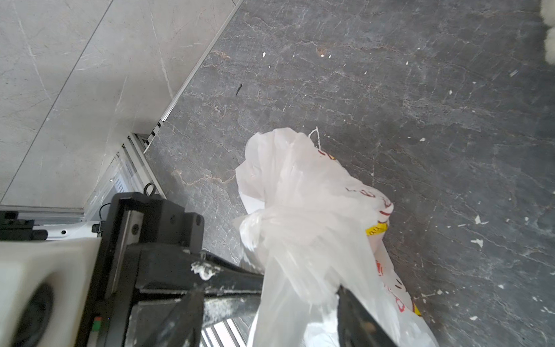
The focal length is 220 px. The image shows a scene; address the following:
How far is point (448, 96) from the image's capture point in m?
0.311

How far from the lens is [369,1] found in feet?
1.248

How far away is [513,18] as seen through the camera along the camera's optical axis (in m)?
0.293

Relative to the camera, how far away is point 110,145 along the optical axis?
0.587 m

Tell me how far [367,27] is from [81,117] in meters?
0.626

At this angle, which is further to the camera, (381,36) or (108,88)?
(108,88)

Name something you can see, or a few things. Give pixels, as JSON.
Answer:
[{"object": "bag", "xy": [382, 219]}]

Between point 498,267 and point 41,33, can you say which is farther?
point 41,33

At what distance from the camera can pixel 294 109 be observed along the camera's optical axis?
412 mm

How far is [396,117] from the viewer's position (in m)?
0.336

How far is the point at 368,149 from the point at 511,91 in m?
0.174

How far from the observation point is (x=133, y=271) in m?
0.104

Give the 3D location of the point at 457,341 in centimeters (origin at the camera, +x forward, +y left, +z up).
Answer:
(27.0, -21.1, -18.4)

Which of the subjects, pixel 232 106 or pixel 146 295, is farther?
pixel 232 106

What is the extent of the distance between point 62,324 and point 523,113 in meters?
0.443

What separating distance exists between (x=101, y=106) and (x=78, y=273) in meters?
0.568

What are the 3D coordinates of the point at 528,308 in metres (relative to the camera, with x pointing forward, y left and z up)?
(0.251, -0.271, -0.135)

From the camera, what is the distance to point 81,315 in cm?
10.2
